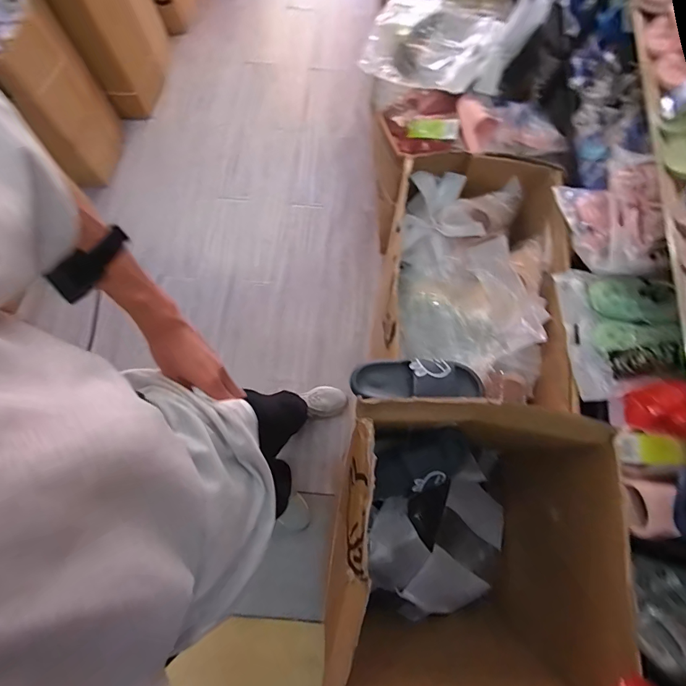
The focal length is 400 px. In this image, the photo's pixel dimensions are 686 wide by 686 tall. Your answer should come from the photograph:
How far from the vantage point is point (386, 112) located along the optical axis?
4.347 ft

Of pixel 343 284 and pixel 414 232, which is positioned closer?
pixel 414 232

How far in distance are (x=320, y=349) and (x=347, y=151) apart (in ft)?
3.071

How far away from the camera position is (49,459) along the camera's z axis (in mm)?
199

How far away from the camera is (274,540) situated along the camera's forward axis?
1.431m

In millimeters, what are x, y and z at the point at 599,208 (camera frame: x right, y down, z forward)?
(624, -327, 968)

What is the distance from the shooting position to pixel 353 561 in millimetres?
669

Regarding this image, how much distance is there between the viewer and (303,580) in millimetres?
1350

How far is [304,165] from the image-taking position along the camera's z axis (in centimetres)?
185.2

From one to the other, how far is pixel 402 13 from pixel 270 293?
108.0 centimetres

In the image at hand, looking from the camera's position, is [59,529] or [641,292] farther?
[641,292]

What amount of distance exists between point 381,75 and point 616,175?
0.838 m

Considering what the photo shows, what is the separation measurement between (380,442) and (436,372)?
34.8 cm

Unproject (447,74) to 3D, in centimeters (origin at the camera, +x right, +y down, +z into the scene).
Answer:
(32.1, -82.9, 122.9)

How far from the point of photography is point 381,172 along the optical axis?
1769mm

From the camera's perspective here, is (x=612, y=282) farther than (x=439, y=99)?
No

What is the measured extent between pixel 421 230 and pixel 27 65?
4.578 feet

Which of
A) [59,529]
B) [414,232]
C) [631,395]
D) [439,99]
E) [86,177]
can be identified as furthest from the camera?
[86,177]

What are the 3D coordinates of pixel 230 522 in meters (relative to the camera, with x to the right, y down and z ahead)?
(-0.129, 0.205, 0.454)

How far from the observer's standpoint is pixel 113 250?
0.426 meters

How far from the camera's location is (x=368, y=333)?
1669mm

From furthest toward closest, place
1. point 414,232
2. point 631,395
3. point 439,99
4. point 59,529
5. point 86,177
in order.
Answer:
point 86,177
point 439,99
point 414,232
point 631,395
point 59,529

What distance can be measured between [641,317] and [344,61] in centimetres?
180.9
